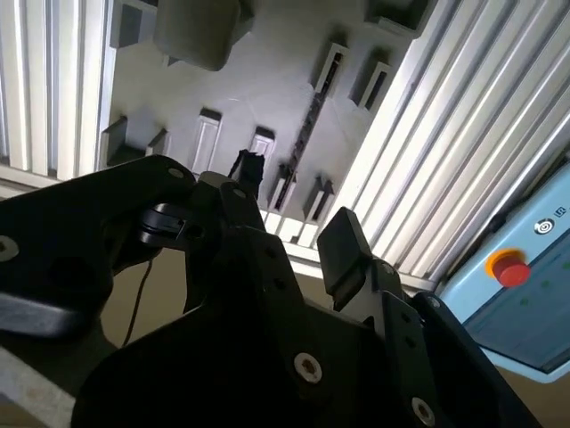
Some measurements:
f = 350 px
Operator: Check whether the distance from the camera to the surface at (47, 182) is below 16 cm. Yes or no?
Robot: No.
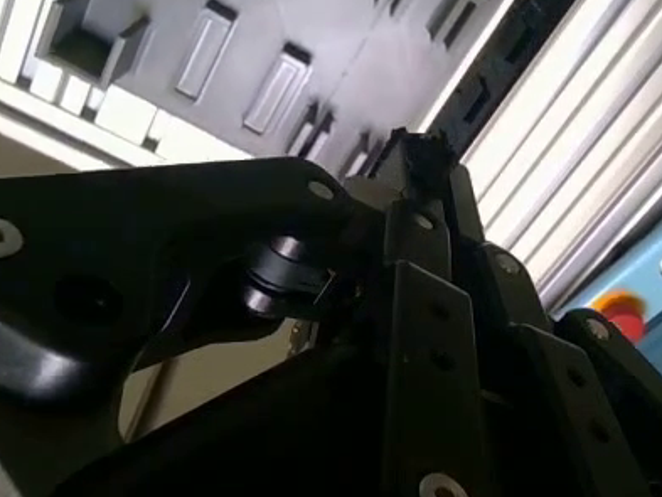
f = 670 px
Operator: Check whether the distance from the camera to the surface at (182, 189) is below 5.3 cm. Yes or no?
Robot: No.
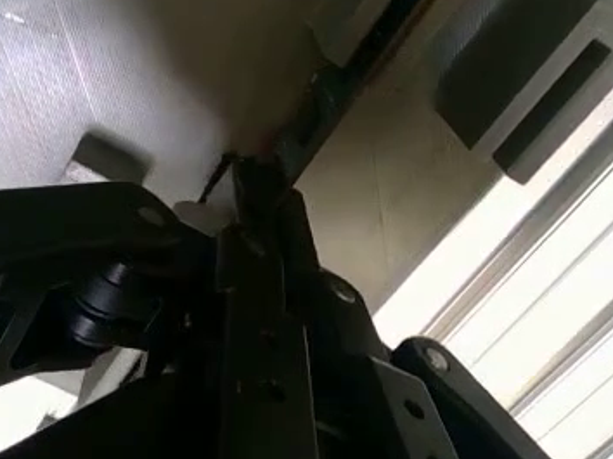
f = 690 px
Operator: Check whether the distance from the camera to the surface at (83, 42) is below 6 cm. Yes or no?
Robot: No.
